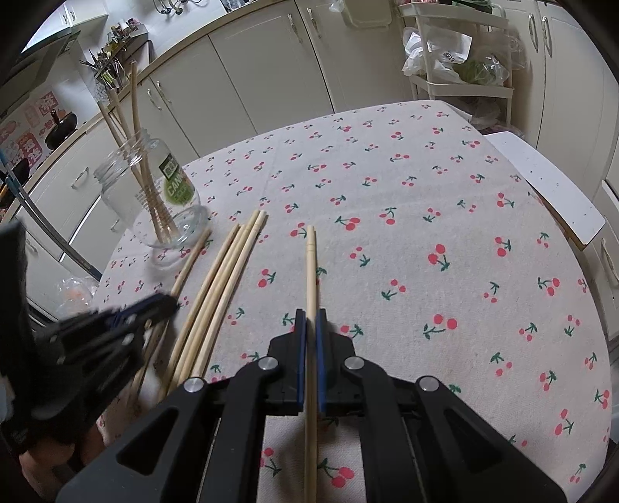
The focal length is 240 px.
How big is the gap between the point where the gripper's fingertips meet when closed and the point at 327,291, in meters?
0.023

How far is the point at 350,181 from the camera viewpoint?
19.3 centimetres

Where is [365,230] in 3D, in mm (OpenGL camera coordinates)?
(36, 20, -158)

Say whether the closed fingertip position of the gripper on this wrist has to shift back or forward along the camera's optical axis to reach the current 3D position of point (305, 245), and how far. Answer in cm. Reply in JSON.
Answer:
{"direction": "forward", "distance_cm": 3.8}

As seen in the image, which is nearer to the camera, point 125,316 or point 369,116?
point 125,316

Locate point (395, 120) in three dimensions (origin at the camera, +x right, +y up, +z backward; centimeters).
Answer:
(9.8, 16.2, -23.1)

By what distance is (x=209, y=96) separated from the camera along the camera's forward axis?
82.0cm

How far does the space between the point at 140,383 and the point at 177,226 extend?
152mm

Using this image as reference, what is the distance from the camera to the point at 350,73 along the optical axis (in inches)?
28.17

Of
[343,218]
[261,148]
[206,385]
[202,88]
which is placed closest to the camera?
[206,385]

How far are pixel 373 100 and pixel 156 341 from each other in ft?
3.434

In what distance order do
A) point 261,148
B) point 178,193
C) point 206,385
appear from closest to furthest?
point 206,385, point 178,193, point 261,148

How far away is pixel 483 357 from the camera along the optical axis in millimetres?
87

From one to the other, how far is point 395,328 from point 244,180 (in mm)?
221

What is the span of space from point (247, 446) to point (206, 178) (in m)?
0.321

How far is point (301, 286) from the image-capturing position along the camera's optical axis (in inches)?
5.88

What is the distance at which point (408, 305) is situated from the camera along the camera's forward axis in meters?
0.120

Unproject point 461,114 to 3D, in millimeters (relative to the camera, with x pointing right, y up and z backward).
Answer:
(226, 218, -254)

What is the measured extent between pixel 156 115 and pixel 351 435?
1.390 meters

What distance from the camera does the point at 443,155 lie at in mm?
176

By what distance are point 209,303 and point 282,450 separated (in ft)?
0.370

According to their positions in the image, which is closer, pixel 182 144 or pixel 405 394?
pixel 405 394

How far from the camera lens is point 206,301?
16.1cm

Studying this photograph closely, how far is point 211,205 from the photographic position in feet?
0.804

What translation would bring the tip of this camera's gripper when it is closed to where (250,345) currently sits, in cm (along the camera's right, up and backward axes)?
(-3.8, -1.5, -0.5)

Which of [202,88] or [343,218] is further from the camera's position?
[202,88]

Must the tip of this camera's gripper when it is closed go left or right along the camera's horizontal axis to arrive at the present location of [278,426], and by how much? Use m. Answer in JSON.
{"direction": "left", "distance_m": 0.018}
